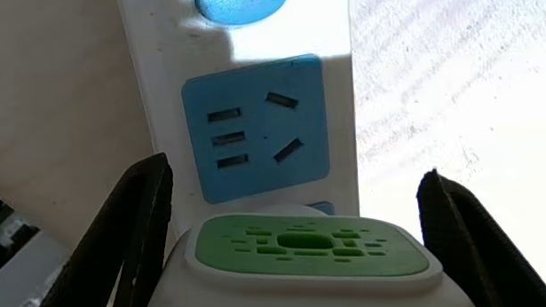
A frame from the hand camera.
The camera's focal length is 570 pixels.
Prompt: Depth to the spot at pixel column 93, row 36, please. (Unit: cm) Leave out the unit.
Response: 17

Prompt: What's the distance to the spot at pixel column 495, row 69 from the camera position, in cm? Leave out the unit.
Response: 20

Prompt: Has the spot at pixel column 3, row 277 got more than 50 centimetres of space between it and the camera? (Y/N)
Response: Y

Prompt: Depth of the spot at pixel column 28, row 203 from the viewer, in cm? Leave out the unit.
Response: 19

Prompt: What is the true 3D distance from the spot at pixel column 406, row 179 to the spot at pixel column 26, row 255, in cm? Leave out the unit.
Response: 69

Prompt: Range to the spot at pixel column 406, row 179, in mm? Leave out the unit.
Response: 215

